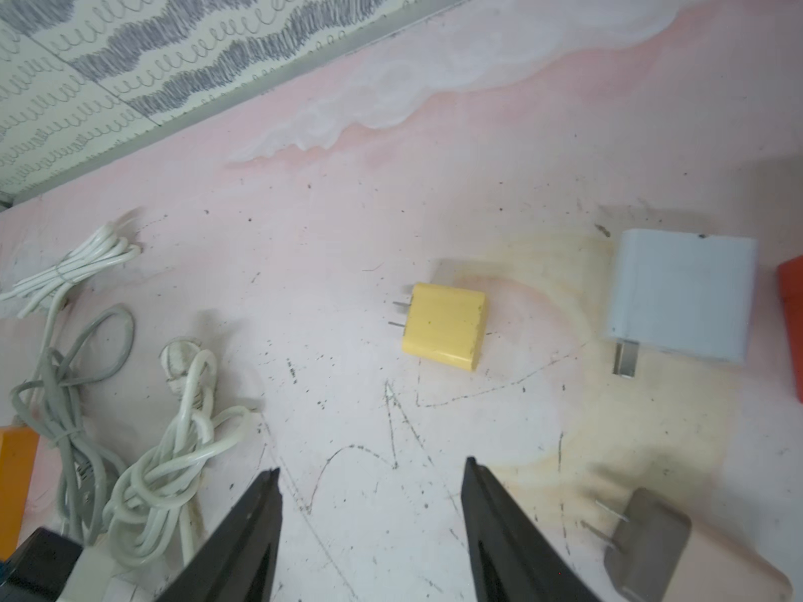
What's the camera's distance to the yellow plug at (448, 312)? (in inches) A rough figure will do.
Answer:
7
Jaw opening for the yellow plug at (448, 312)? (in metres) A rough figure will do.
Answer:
0.04
